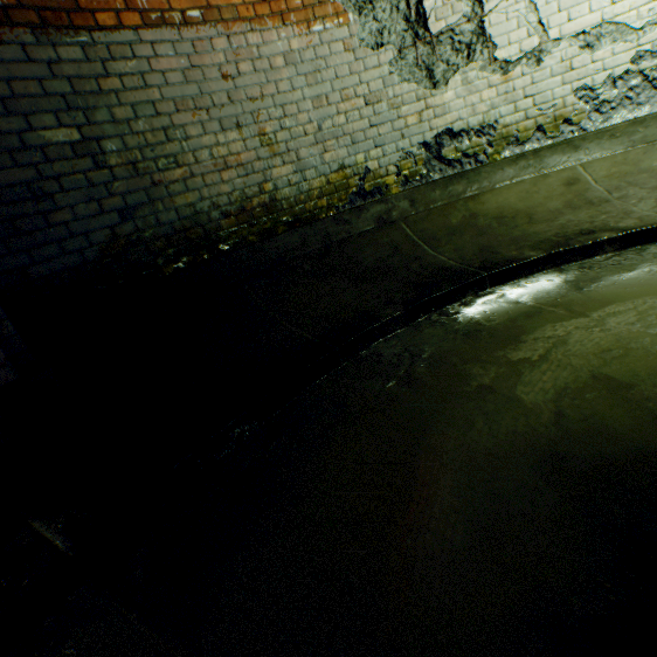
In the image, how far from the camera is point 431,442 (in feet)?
4.57

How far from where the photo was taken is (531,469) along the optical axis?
3.80 feet

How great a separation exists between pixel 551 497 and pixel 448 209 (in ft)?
10.3

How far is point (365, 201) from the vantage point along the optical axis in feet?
12.5

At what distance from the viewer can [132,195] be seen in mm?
2761

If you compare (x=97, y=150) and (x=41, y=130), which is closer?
(x=41, y=130)

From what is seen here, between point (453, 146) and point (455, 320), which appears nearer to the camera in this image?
point (455, 320)

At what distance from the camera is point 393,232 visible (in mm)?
3596

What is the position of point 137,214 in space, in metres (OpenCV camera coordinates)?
(-1.42, -0.85, 2.79)

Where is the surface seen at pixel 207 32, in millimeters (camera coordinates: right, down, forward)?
(-942, -2306, 2944)

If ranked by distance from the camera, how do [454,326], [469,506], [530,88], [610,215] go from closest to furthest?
[469,506] → [454,326] → [610,215] → [530,88]

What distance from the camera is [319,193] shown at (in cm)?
363

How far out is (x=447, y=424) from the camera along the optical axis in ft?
4.78

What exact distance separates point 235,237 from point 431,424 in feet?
8.16

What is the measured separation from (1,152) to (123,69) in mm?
1016

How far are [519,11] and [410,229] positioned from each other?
2.05m

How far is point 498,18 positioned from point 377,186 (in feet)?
5.62

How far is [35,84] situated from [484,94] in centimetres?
359

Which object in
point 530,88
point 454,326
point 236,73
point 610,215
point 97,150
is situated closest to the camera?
point 454,326

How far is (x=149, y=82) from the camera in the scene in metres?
2.76

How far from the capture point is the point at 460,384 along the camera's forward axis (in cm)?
169

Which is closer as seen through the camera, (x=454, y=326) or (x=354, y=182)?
(x=454, y=326)

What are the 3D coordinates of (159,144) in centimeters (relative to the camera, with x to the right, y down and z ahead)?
(-128, -140, 285)
